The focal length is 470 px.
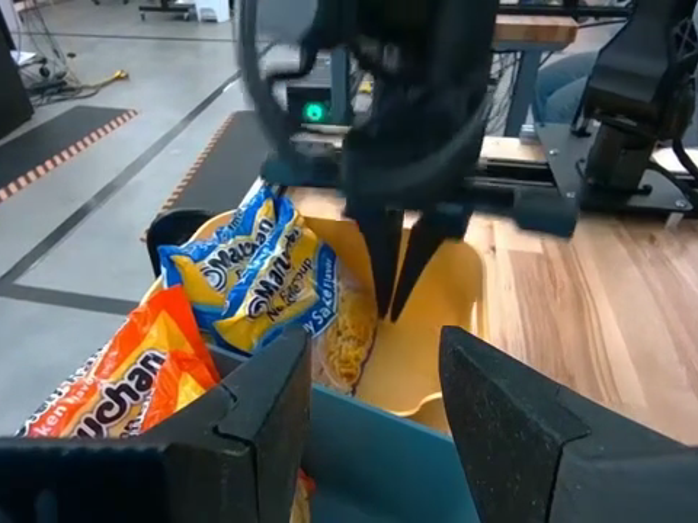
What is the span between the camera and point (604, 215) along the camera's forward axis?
513mm

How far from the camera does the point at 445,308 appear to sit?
14.60 inches

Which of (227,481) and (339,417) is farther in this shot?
(339,417)

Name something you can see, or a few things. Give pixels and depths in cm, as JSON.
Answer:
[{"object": "yellow plastic bin", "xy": [452, 297], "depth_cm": 36.2}]

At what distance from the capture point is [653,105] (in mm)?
425

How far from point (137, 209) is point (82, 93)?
1983mm

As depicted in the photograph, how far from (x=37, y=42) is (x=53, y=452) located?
5.109 metres

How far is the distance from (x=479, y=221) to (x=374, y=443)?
1.081ft

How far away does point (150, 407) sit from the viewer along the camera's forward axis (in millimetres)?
199

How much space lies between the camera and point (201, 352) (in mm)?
237

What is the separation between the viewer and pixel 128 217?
7.069 feet

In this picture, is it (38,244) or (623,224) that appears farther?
(38,244)

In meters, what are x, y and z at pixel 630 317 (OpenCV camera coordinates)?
(0.232, 0.046, 0.390)

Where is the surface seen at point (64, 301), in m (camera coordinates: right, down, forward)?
(-1.036, 0.146, 1.680)

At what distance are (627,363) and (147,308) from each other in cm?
33.3

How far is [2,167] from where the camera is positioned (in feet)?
8.416

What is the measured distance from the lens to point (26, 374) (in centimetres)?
141.0

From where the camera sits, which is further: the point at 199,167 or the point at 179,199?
the point at 199,167
